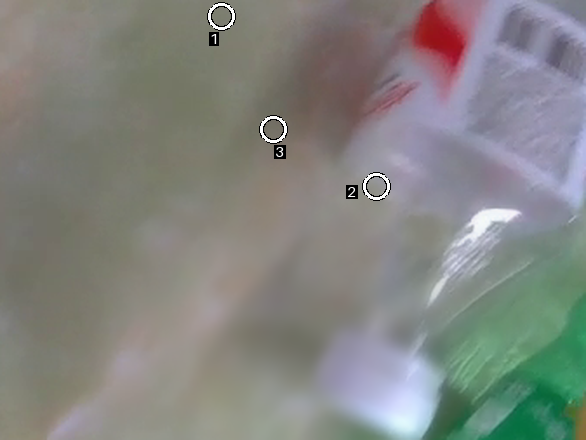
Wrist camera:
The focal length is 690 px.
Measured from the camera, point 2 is 23.5 cm away.
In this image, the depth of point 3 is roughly 22.8 cm.
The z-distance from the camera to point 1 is 22.9 cm.
